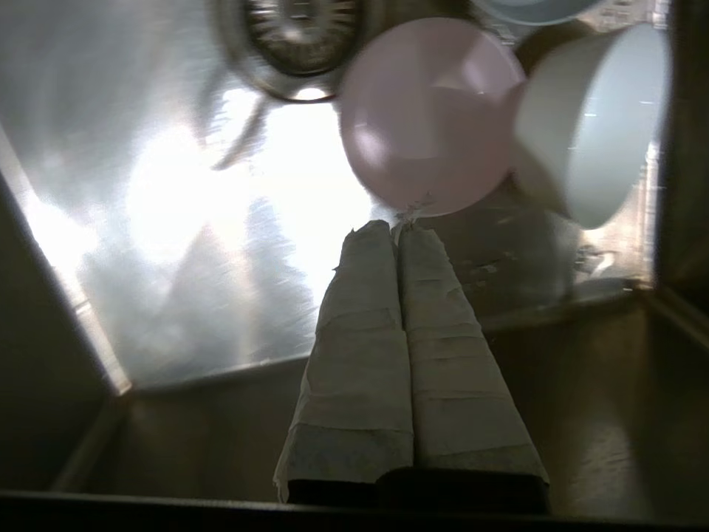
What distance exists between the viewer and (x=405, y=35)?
318 mm

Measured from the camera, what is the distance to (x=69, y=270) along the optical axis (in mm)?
376

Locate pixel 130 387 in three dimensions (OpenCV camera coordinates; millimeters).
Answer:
(-204, 111, 427)

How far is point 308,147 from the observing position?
34.9 cm

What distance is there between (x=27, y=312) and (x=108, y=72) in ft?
0.595

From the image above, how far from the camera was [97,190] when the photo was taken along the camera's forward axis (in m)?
0.350

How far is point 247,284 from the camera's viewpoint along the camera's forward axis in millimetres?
395

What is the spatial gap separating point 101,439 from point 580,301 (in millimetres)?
419

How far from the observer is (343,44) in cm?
31.9

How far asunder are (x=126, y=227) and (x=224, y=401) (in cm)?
16.5

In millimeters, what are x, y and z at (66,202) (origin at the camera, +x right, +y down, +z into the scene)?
(-217, -48, 352)

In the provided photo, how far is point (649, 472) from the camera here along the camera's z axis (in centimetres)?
28.4

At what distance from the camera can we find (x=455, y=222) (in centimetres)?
38.5

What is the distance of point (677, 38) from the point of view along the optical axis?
30.6cm

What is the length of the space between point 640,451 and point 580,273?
0.152 metres

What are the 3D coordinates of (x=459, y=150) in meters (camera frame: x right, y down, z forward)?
(0.077, -0.086, 0.356)

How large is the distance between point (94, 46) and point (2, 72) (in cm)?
6.6

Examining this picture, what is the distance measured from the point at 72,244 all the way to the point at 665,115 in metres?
0.450
